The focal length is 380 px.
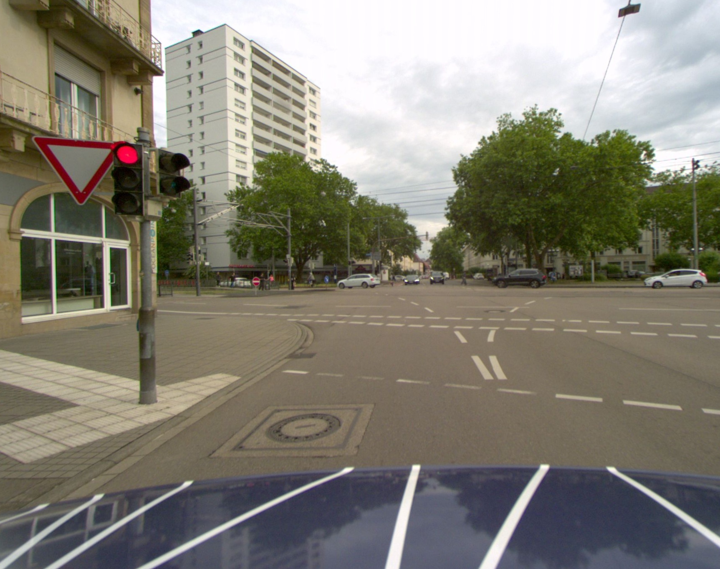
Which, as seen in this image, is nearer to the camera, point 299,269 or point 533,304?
point 533,304

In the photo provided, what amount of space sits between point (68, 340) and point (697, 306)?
20.0 meters

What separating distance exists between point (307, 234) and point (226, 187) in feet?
63.1

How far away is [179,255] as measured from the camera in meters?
70.4

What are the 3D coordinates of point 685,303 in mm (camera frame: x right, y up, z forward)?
(13573, -797, 13944)

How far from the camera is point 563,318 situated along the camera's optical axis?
1133cm

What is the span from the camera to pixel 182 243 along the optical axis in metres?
70.4

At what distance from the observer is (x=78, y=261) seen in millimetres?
15956

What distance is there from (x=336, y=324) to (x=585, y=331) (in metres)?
7.54

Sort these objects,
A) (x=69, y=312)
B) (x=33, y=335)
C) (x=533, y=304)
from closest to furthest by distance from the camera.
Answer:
(x=33, y=335) → (x=69, y=312) → (x=533, y=304)

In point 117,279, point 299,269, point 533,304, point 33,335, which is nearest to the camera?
point 33,335

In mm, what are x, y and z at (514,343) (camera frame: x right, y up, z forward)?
(3556, -1342, 8201)

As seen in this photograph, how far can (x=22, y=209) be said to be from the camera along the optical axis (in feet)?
33.1

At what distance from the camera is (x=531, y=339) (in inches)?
336

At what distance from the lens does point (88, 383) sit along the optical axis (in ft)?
21.3

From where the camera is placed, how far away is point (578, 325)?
1005cm

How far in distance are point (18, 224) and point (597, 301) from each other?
19845mm

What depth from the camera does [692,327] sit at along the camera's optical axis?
8815 millimetres

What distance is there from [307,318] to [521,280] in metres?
22.0

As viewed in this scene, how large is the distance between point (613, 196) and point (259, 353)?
36.9 meters

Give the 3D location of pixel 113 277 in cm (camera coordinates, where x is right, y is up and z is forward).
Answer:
(-782, 25, 1381)

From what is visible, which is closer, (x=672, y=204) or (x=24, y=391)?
(x=24, y=391)
